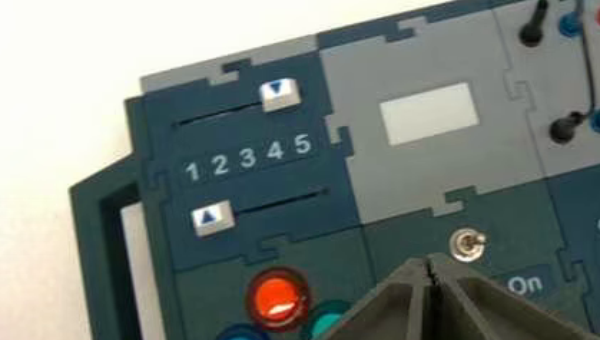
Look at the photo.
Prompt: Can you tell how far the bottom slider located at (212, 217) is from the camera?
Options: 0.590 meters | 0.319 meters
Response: 0.319 meters

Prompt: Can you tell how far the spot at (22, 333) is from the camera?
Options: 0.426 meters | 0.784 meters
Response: 0.426 meters

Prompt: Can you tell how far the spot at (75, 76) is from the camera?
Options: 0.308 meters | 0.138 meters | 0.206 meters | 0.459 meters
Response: 0.459 meters

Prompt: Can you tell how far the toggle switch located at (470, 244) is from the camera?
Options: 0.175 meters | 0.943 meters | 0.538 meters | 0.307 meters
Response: 0.307 meters

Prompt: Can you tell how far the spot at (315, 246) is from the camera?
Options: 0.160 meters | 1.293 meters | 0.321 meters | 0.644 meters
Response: 0.321 meters

